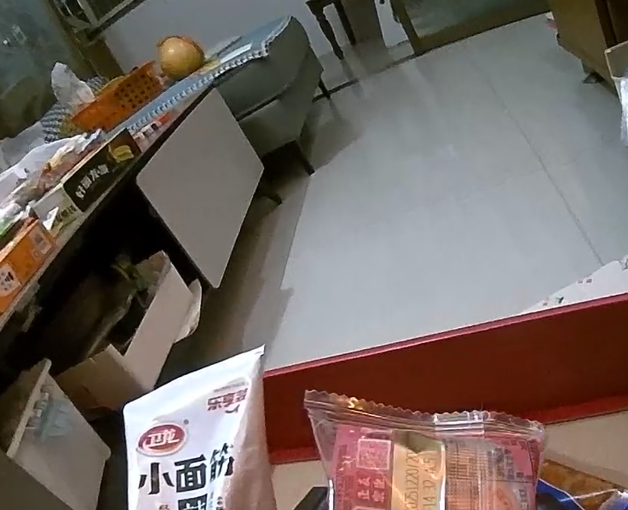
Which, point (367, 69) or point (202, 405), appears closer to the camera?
point (202, 405)

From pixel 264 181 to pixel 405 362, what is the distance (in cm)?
152.4

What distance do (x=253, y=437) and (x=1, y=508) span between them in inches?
17.66

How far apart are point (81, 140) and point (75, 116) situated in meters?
0.56

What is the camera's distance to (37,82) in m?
2.55

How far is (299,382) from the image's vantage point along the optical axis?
30.5 centimetres

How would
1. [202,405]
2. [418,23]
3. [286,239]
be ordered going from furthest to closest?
[418,23] > [286,239] > [202,405]

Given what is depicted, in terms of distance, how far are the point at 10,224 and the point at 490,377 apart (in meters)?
0.91

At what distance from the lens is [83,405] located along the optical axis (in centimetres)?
82.0

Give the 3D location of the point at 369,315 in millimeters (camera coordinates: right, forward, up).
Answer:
(92, 941, -101)

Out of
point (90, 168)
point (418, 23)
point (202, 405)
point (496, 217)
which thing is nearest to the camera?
point (202, 405)

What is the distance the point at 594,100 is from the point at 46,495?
1.32 metres

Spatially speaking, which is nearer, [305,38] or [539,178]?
[539,178]

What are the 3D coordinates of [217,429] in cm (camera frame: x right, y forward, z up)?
(-3.7, 19.8, -6.2)

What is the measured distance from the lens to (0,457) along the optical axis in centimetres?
50.2

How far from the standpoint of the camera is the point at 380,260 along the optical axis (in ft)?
3.50

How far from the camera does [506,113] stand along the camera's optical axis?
1.36 metres

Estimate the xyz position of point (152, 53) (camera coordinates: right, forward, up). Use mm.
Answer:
(-1079, 3446, 1326)

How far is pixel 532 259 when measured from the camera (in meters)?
0.84

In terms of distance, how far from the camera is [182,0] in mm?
3313

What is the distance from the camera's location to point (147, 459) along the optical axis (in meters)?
0.20

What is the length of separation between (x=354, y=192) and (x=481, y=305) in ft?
2.08

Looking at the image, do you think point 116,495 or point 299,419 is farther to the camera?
point 116,495
